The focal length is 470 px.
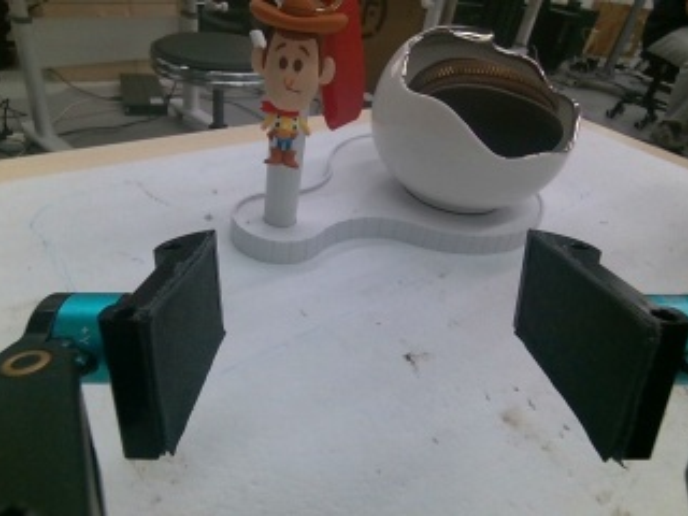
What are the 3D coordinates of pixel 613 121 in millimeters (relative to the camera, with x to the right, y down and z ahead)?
(1663, -842, 2915)

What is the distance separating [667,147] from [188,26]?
253.0cm

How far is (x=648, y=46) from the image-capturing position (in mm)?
2748

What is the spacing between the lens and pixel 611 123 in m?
2.859

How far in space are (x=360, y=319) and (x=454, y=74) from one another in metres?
0.199

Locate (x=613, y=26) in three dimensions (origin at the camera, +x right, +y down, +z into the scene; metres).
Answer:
(1.961, -1.683, 3.434)

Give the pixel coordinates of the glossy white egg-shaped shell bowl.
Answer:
(476,138)

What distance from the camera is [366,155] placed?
0.383 metres

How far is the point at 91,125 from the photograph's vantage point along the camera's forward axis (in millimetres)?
1785

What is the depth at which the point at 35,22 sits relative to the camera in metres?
1.417

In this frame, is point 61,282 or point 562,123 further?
point 562,123

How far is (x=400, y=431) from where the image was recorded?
193 millimetres

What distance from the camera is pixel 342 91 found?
24.7cm

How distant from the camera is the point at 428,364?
8.89 inches

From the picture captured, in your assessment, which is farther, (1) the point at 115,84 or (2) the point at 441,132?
(1) the point at 115,84

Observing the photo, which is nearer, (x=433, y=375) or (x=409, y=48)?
(x=433, y=375)

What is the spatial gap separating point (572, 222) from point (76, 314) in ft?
1.226

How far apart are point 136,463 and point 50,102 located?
2.214 m
